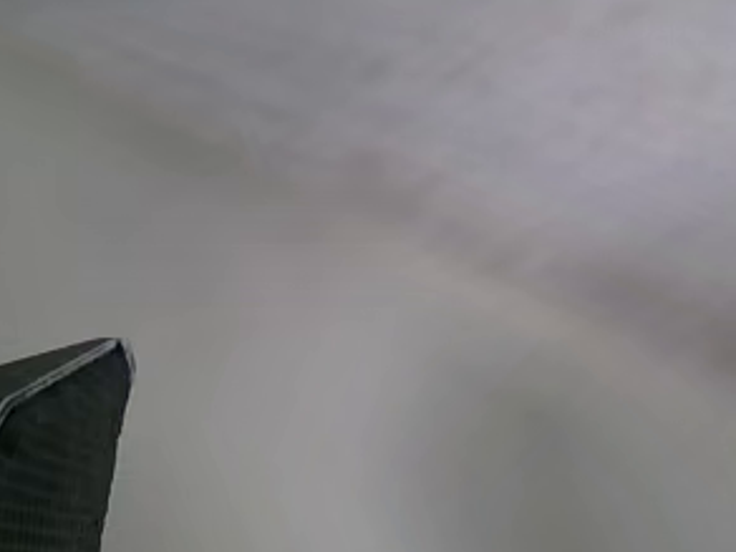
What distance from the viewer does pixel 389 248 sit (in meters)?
0.20

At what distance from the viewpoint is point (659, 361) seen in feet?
0.54

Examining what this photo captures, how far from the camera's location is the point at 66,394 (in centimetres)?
8.4

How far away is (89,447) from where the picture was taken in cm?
8.9

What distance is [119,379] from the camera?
9.9 cm

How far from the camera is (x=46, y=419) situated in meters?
0.08

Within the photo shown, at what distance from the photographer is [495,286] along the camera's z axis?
0.18 m
